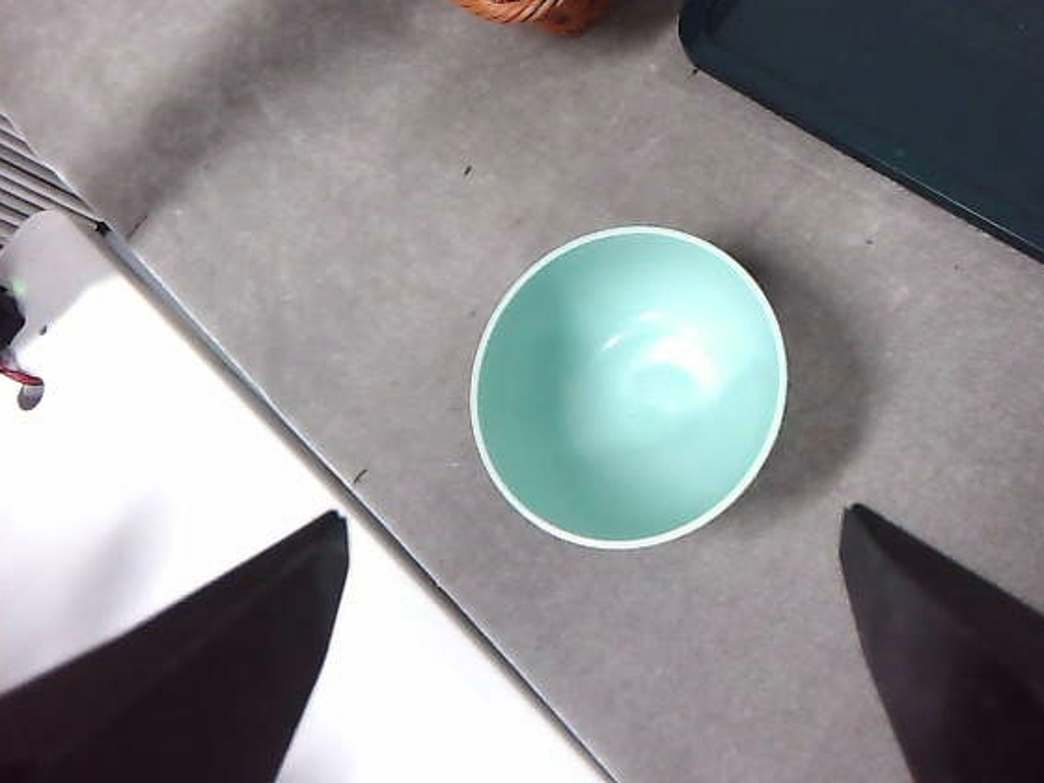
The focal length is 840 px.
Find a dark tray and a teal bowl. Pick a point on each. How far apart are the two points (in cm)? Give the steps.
Dark tray: pixel (953, 56), depth ≈ 35.3 cm
Teal bowl: pixel (629, 384), depth ≈ 35.7 cm
Offset in the image plane ≈ 19.3 cm
Depth offset = 35.7 - 35.3 = 0.4 cm
Straight-line distance = √(offset in the image plane² + depth offset²) = √(19.3² + 0.4²) = 19.3 cm
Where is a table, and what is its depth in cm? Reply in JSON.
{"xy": [263, 129], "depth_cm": 47.5}
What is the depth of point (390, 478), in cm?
38.5
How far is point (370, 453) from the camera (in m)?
0.392
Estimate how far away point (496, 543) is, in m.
0.360
